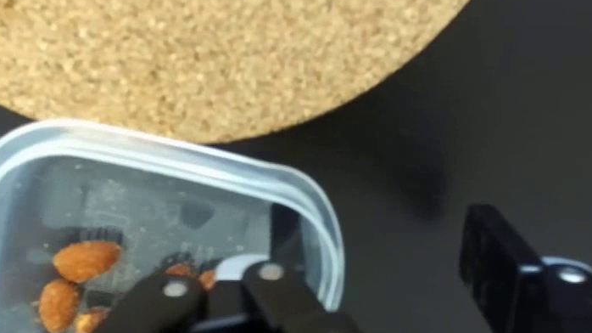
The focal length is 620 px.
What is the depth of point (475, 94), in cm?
17.3
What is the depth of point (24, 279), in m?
0.176
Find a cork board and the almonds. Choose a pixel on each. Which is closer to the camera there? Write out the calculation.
Cork board: at (162, 2), depth: about 15.5 cm
Almonds: at (86, 260), depth: about 17.7 cm
Depths: 15.5 < 17.7
Answer: cork board
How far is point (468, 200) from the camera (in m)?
0.183
